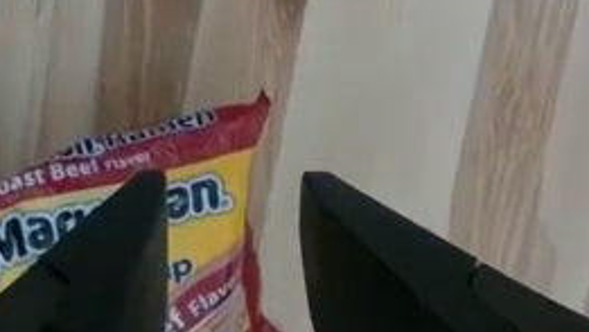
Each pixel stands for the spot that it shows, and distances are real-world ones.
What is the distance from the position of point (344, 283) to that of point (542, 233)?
0.976 feet

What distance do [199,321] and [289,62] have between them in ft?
0.35

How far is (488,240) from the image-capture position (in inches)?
13.98

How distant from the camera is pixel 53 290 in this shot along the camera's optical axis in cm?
6.8

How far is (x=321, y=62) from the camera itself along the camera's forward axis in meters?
0.30

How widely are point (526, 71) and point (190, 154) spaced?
178 millimetres

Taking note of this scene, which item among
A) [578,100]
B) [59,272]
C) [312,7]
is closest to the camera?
[59,272]

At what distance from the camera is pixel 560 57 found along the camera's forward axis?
1.151ft

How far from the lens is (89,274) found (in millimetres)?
72

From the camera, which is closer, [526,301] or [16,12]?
[526,301]

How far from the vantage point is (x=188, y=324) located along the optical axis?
10.01 inches

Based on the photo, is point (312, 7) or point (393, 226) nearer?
point (393, 226)

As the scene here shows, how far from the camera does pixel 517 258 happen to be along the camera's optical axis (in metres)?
0.36

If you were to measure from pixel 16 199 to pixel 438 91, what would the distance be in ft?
0.62

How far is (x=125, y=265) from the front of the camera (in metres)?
0.07

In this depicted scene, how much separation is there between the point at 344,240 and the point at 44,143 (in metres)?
0.20

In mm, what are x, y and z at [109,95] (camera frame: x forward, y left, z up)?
(266, 69, 26)

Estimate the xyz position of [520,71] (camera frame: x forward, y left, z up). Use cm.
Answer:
(34.3, -9.8, 4.3)

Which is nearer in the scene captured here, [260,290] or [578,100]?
[260,290]

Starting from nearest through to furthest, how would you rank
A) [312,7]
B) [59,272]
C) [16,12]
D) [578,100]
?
[59,272] < [16,12] < [312,7] < [578,100]

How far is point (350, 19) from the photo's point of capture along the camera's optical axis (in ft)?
0.99

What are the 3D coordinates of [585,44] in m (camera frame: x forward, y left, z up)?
(0.355, -0.131, 0.057)

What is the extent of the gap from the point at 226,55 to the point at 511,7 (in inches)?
5.26
